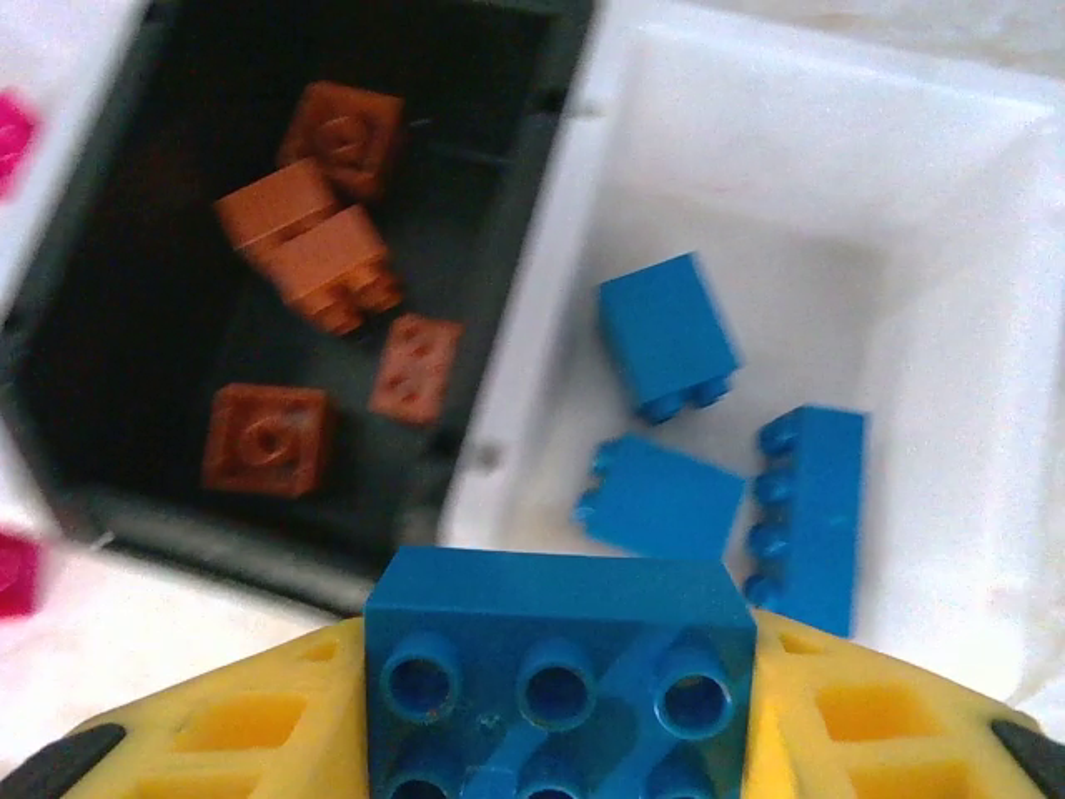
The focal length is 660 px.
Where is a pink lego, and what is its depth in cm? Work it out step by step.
Location: (20, 553)
Edge pixels: (20, 538), (20, 615)
Apparent size = 615 - 538 = 77 px
Real size ~ 2.5 cm
Distance from the camera = focal length * real size / apparent size = 660 * 2.5 / 77 = 21.4 cm
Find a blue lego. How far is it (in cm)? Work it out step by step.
Location: (530, 674)
Edge pixels: (366, 673), (751, 673)
Apparent size = 751 - 366 = 385 px
Real size ~ 4.5 cm
Distance from the camera = focal length * real size / apparent size = 660 * 4.5 / 385 = 7.7 cm
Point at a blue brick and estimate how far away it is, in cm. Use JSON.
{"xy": [807, 490], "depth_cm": 18.2}
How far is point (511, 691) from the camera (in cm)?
7.7
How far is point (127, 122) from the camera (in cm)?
16.9
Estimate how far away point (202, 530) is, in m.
0.18
